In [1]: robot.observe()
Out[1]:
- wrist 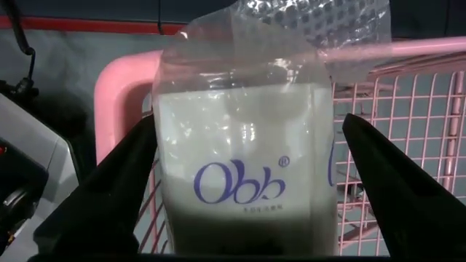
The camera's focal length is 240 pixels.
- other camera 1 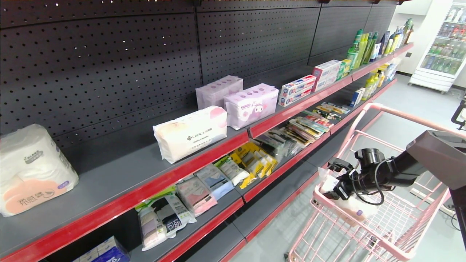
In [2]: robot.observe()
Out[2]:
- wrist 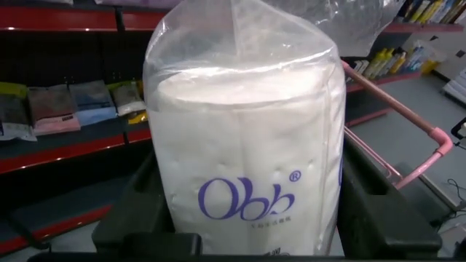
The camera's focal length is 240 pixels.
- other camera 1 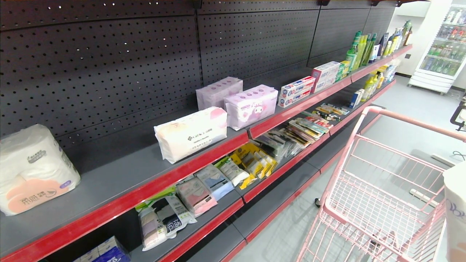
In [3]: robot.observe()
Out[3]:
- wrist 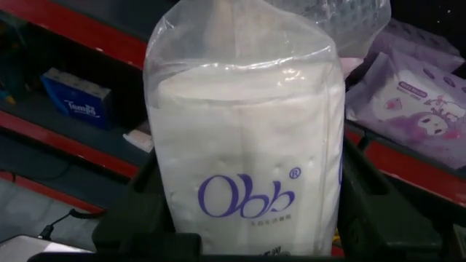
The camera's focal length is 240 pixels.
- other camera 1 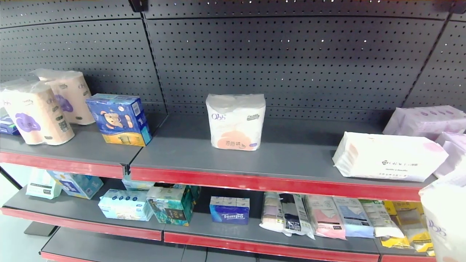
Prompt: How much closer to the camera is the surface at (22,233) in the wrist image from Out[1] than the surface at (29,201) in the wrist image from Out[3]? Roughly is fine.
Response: 33 cm

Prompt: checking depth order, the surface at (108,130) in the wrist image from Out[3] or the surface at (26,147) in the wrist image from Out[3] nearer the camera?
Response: The surface at (108,130) in the wrist image from Out[3]

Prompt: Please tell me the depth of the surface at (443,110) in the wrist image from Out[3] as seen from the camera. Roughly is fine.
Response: Roughly 28 cm

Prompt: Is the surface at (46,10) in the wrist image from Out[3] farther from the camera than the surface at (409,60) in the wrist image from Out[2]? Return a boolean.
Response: False

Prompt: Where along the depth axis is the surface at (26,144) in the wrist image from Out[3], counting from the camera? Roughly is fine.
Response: Roughly 97 cm

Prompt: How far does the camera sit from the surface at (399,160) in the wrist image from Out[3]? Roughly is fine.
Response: Roughly 34 cm

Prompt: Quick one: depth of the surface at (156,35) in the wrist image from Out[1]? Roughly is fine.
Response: Roughly 78 cm

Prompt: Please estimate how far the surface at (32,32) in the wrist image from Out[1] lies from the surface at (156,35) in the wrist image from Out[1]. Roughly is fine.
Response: Roughly 40 cm

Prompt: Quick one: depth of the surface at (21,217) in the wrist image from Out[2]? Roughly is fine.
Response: Roughly 92 cm

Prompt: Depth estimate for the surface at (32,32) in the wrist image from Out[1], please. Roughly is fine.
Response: Roughly 76 cm

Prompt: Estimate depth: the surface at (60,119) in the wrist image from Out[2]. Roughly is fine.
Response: Roughly 75 cm

